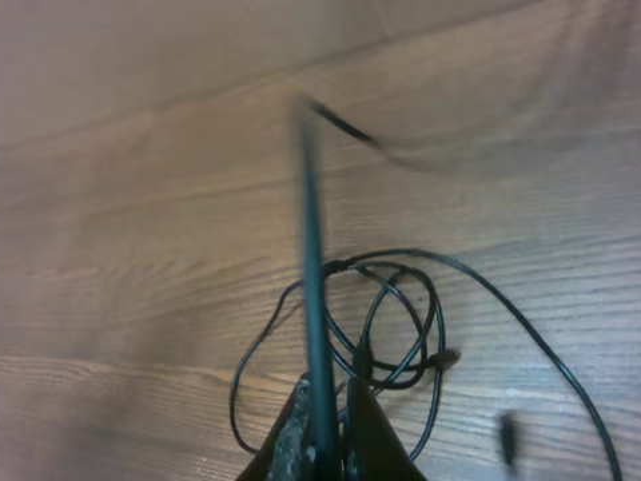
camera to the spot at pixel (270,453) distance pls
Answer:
It's 0.064 meters away.
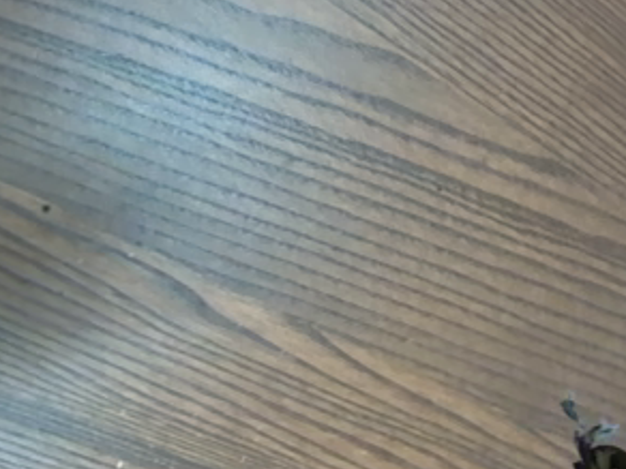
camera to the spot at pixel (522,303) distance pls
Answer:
It's 0.349 meters away.
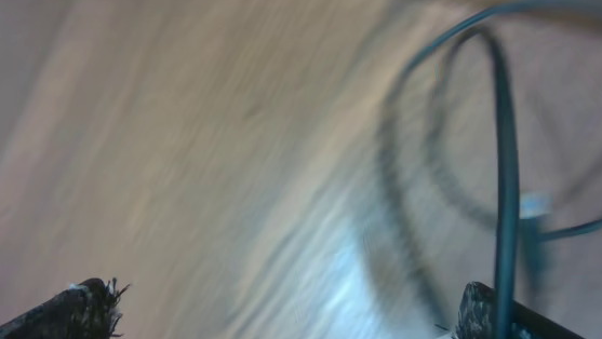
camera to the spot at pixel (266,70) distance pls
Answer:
It's 0.272 meters away.
